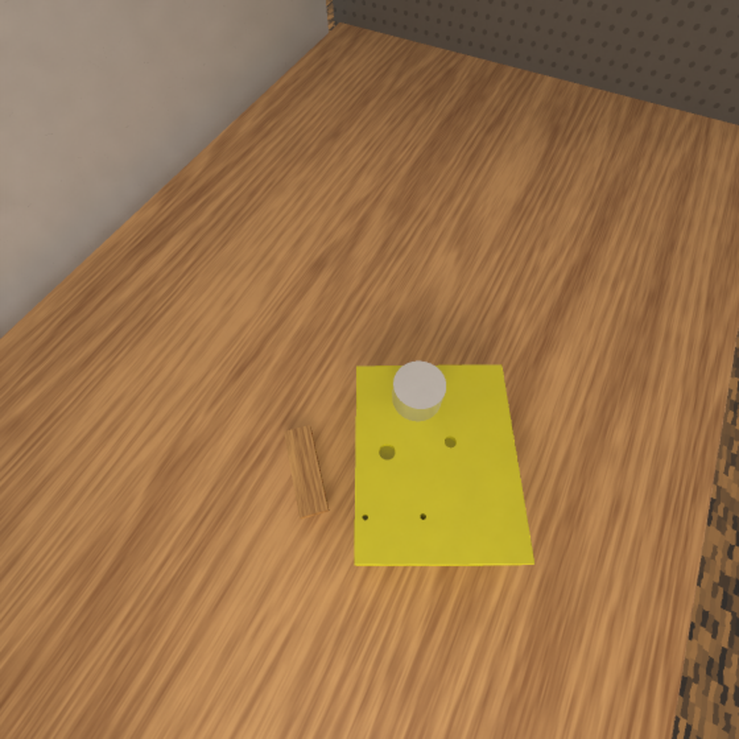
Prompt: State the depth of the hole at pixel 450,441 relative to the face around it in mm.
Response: 6 millimeters.

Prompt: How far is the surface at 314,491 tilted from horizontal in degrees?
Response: 0°.

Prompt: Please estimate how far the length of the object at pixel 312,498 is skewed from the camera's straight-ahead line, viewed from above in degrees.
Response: 13°.

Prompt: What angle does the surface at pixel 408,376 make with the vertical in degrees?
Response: 90°.

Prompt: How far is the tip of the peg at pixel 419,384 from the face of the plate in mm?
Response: 28 millimeters.

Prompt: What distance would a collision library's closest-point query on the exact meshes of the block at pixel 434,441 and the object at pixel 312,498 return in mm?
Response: 25 millimeters.

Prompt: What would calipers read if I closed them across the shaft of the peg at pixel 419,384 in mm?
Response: 41 millimeters.

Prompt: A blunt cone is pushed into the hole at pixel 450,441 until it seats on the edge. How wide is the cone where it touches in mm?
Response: 10 millimeters.

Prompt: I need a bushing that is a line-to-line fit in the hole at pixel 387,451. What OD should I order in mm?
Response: 13 millimeters.

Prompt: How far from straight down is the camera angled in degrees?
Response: 27°.

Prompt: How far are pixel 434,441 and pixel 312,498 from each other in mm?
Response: 119 millimeters.

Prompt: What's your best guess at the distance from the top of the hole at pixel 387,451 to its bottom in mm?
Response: 6 millimeters.

